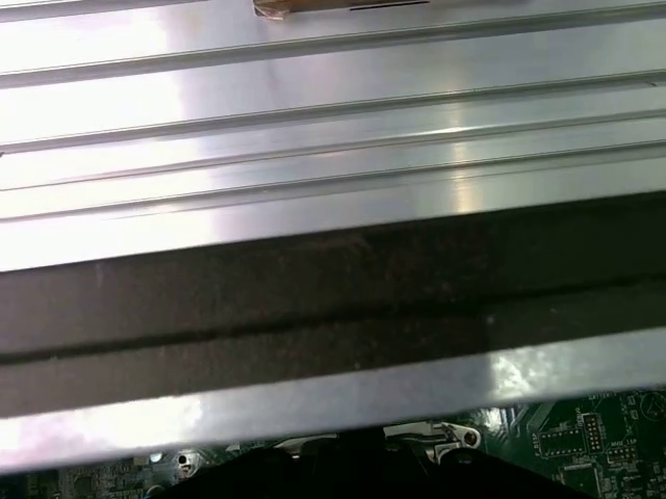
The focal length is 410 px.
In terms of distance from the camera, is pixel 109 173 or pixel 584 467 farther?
pixel 109 173

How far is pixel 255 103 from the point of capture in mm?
221

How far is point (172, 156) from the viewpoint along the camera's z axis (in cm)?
21.7

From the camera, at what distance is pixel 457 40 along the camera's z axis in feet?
0.734

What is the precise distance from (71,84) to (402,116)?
7.11 inches

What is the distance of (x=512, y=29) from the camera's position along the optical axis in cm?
22.4

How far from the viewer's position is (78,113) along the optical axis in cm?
22.0

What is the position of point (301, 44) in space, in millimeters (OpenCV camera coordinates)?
(-18, -115, 222)

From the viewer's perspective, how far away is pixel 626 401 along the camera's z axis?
18.2 centimetres

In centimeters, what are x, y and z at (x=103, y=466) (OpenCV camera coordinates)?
(-10.0, 9.2, 17.7)

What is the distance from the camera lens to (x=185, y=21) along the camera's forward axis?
0.742ft

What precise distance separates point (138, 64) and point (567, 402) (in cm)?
27.5

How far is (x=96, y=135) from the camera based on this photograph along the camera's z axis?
21.8cm

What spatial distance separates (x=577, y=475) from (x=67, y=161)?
29.0 centimetres

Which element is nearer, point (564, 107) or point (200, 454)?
point (200, 454)

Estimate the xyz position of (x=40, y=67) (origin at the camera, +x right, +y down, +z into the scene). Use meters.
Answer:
(-0.161, -0.103, 0.223)

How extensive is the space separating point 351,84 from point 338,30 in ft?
0.104

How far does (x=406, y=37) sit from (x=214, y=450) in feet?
0.750

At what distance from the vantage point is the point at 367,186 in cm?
21.3

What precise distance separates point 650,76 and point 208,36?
0.241 m

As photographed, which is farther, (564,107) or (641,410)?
(564,107)
